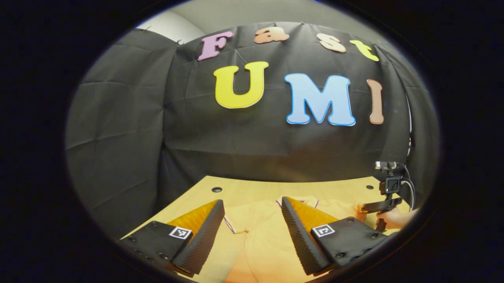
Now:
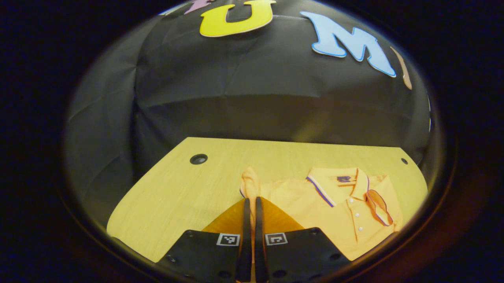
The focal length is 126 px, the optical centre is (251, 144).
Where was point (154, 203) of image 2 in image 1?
[190, 210]
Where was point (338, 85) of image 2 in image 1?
[301, 144]
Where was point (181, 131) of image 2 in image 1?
[201, 170]
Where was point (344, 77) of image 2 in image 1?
[307, 138]
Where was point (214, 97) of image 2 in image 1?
[226, 153]
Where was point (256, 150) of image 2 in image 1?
[250, 186]
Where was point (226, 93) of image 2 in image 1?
[233, 151]
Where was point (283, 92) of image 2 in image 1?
[266, 152]
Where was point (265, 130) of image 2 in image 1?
[257, 174]
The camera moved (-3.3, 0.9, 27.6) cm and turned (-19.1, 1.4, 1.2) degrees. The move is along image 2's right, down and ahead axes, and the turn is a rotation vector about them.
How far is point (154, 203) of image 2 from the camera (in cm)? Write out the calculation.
In image 1: (190, 210)
Lens distortion: too large to triangulate
Estimated depth: about 18.6 cm
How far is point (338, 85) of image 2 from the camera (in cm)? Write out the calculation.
In image 1: (301, 144)
Lens distortion: too large to triangulate
Estimated depth: about 27.2 cm
